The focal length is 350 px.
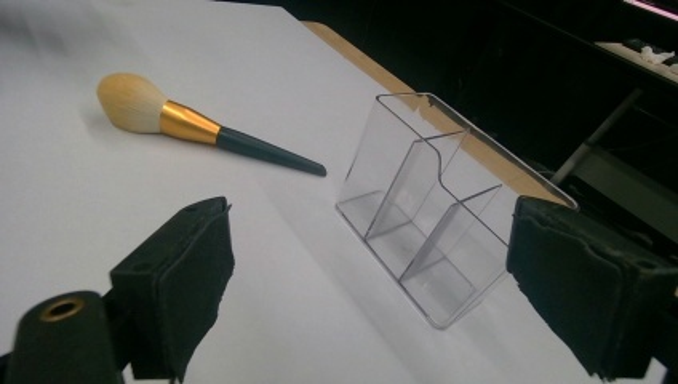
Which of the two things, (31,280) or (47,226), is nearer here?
(31,280)

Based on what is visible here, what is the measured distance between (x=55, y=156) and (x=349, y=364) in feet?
0.82

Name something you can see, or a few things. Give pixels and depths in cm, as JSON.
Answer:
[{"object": "organizer", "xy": [438, 216], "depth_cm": 20.4}, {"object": "brush", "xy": [192, 122], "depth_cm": 28.5}]

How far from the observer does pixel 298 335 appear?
0.20 meters

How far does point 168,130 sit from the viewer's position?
0.938 feet

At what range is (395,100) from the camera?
0.24 meters

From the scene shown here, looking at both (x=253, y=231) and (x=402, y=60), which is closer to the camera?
(x=253, y=231)

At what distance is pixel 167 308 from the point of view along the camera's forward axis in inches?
2.46

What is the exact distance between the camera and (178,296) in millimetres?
66

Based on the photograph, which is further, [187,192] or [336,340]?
[187,192]

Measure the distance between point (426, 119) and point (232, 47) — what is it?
0.32 metres

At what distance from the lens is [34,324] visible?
2.15 inches

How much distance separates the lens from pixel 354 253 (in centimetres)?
26.2

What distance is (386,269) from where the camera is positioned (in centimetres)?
25.6

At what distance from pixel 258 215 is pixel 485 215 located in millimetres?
164

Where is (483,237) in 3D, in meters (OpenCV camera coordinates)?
(0.077, 0.024, 0.184)

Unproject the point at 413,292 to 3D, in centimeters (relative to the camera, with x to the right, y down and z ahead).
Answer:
(5.2, 6.9, 24.1)

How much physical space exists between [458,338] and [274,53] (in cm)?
41.5
